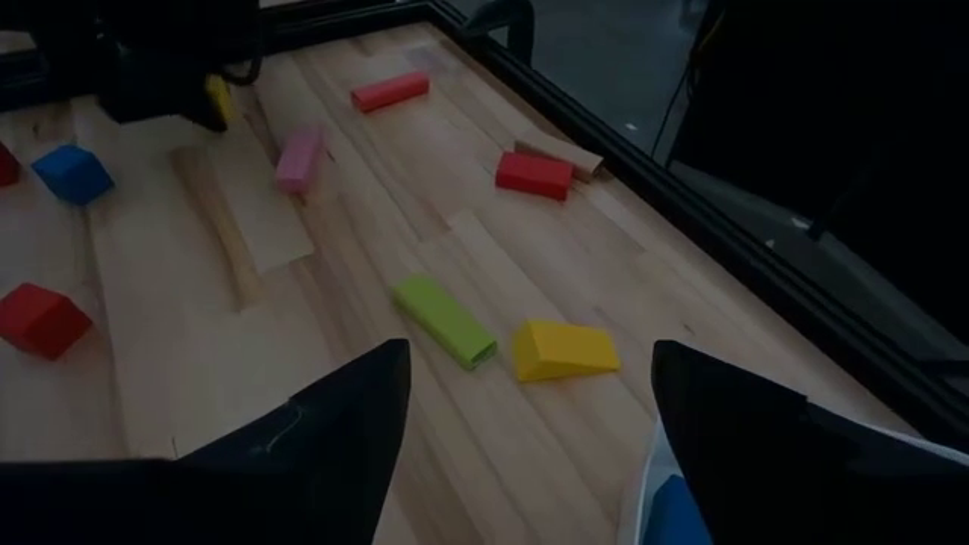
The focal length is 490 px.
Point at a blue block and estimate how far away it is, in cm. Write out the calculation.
Pixel: (68, 168)
Endpoints: (56, 149), (89, 200)
Size in pixels = √((89 − 56)² + (200 − 149)²) = 61 px
Physical size ≈ 4.4 cm
Depth = focal length × physical size ÷ size in pixels = 490 × 4.4 ÷ 61 = 35.3 cm
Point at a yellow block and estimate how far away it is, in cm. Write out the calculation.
Pixel: (560, 348)
Endpoints: (513, 352), (610, 342)
Size in pixels = √((610 − 513)² + (352 − 342)²) = 98 px
Physical size ≈ 6.2 cm
Depth = focal length × physical size ÷ size in pixels = 490 × 6.2 ÷ 98 = 31.0 cm
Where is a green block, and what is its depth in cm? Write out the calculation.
Pixel: (421, 297)
Endpoints: (431, 334), (459, 304)
Size in pixels = √((459 − 431)² + (334 − 304)²) = 41 px
Physical size ≈ 2.6 cm
Depth = focal length × physical size ÷ size in pixels = 490 × 2.6 ÷ 41 = 31.1 cm
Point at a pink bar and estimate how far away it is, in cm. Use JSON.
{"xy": [305, 143], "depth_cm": 41.9}
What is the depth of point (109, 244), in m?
0.352
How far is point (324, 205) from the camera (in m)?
0.388
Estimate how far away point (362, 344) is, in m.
0.309
